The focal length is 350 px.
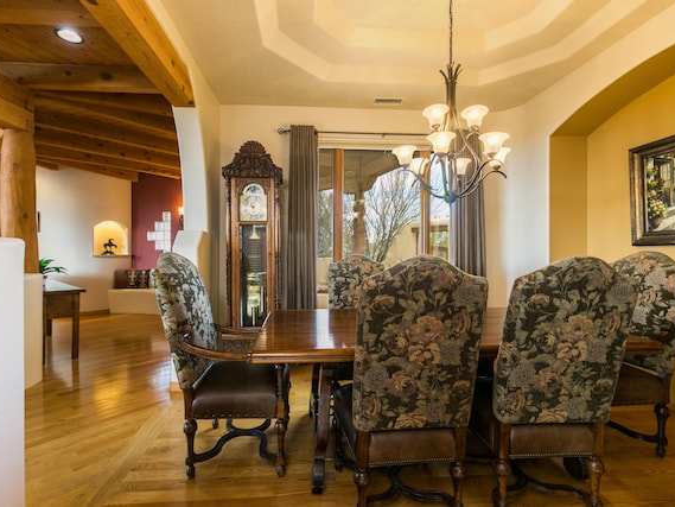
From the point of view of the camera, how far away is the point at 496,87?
335cm

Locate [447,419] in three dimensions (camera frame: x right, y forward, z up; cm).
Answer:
(44, 141, -66)

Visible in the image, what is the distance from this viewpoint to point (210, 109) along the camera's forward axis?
10.7ft

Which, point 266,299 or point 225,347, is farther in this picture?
point 266,299

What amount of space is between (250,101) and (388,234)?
2.01 metres

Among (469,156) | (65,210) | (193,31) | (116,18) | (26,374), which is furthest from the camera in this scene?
(65,210)

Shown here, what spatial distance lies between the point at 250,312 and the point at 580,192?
3362mm

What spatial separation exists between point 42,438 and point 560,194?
177 inches

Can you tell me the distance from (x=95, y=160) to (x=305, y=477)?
20.6 ft

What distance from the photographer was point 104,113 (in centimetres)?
387

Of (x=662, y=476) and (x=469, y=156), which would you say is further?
(x=469, y=156)

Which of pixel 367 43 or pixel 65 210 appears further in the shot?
pixel 65 210

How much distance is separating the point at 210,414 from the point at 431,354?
3.71 ft

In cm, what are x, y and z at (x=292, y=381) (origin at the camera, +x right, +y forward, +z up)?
(-41, 314, -115)

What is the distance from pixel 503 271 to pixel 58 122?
5661 millimetres

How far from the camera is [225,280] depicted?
138 inches

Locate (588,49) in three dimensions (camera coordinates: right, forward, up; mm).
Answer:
(1957, 2806, 1590)

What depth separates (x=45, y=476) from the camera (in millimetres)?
1749

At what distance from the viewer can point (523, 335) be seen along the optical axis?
1360 mm

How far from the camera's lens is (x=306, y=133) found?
3.55 meters

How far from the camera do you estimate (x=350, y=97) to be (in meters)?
3.49

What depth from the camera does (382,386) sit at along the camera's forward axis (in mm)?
1334

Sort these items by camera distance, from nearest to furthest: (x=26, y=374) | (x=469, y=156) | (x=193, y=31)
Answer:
1. (x=193, y=31)
2. (x=26, y=374)
3. (x=469, y=156)
